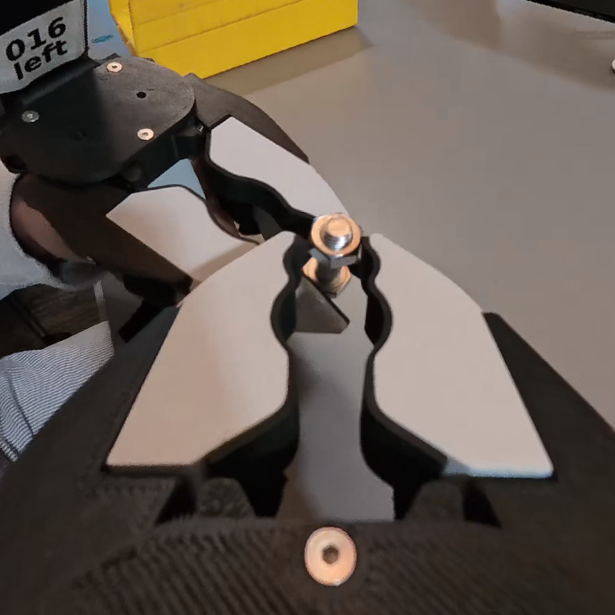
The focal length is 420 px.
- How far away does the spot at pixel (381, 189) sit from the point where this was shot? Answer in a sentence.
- Measured from the camera, the spot at pixel (381, 189) is 31.8 cm away.
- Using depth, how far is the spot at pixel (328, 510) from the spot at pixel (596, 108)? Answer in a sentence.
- The Euclidean distance from the spot at pixel (328, 510) to the spot at pixel (596, 108) measures 37.7 cm.
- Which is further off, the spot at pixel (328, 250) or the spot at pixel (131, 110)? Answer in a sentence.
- Comparing the spot at pixel (131, 110) and the spot at pixel (328, 250), the more distant object is the spot at pixel (131, 110).
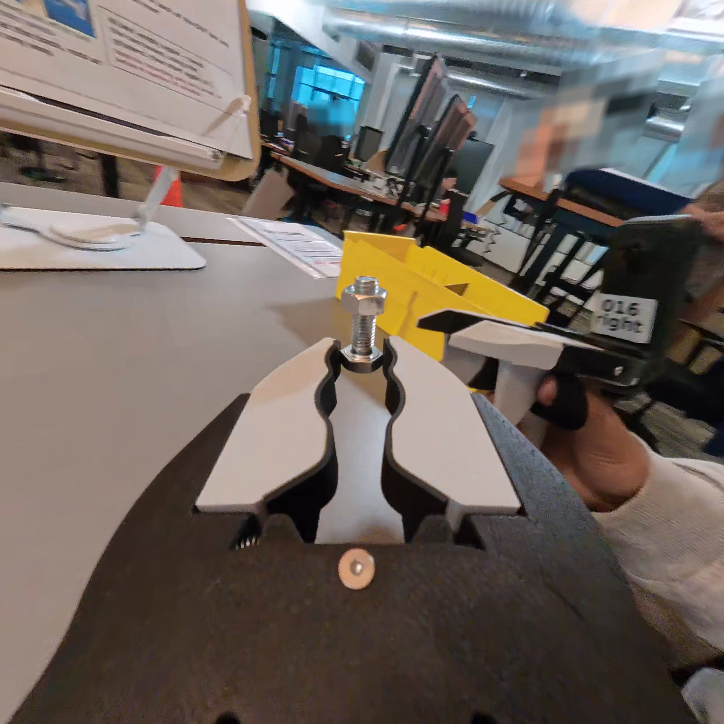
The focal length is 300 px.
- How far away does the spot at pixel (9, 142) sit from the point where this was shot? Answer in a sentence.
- Measured from the camera, the spot at pixel (9, 142) is 262.4 cm away.
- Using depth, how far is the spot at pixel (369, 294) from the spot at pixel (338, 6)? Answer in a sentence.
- The Euclidean distance from the spot at pixel (369, 294) to the spot at pixel (338, 6) measures 758.9 cm.
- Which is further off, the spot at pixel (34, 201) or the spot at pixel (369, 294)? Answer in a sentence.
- Comparing the spot at pixel (369, 294) and the spot at pixel (34, 201), the more distant object is the spot at pixel (34, 201).
